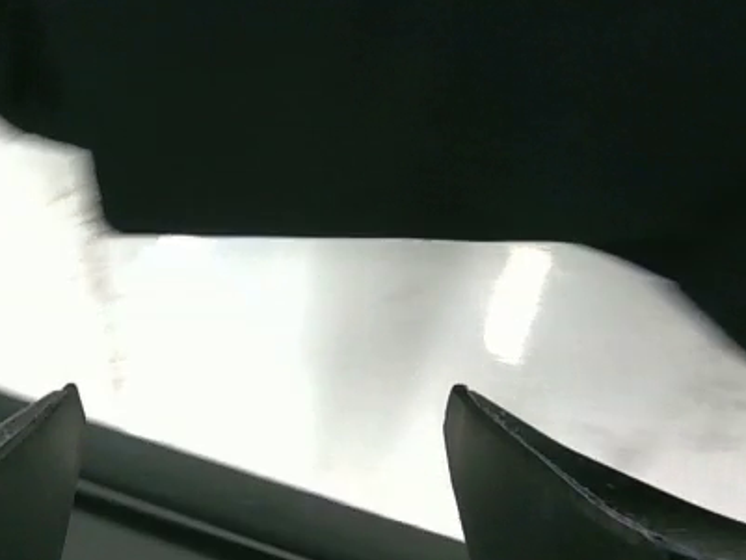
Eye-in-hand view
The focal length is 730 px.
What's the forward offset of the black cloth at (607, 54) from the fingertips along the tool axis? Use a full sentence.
Ignoring sideways offset, the black cloth at (607, 54) is ahead of the fingertips along the gripper's pointing direction by 114 mm.
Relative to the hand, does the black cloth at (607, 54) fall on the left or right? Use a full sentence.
To grasp the black cloth at (607, 54), the jaws have to slide right.
